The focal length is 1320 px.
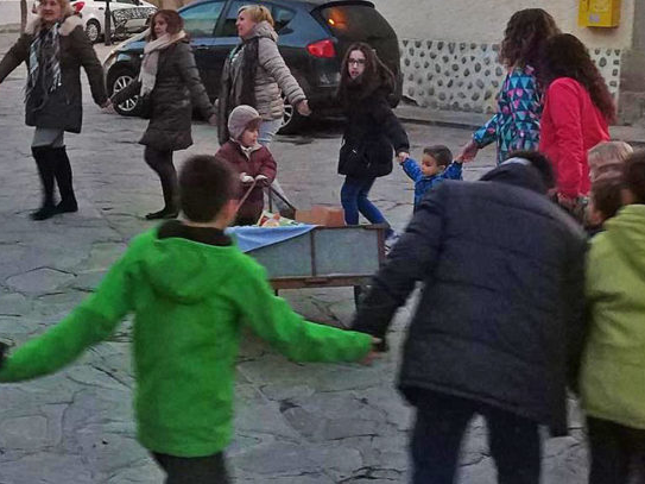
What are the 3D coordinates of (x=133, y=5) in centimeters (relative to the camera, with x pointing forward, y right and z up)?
(3244, -466, 583)

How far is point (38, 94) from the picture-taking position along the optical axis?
8703mm

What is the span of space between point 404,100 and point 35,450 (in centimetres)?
1257

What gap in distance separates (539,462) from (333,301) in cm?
350

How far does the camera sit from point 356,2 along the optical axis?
48.2 feet

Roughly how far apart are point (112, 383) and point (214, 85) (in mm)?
9120

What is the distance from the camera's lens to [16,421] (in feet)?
16.9

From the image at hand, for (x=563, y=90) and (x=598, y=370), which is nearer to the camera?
(x=598, y=370)

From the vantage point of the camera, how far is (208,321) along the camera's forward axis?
310cm

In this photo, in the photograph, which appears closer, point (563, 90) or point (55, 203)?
point (563, 90)

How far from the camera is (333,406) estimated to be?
543 centimetres

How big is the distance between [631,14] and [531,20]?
30.9 feet

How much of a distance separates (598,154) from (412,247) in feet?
4.55

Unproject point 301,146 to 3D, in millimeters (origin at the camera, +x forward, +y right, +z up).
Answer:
(13088, -213, 940)

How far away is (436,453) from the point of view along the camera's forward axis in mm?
3454

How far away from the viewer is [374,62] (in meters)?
7.32

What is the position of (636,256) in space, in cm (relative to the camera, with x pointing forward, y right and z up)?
(344, 81, -4)

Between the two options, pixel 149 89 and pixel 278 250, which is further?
pixel 149 89

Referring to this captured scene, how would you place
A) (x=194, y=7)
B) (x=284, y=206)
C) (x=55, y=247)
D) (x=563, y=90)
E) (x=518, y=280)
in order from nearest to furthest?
1. (x=518, y=280)
2. (x=563, y=90)
3. (x=284, y=206)
4. (x=55, y=247)
5. (x=194, y=7)

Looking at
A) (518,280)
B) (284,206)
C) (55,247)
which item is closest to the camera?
(518,280)

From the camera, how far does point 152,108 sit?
887 centimetres

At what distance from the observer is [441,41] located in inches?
648

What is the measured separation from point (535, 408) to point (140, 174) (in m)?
8.09
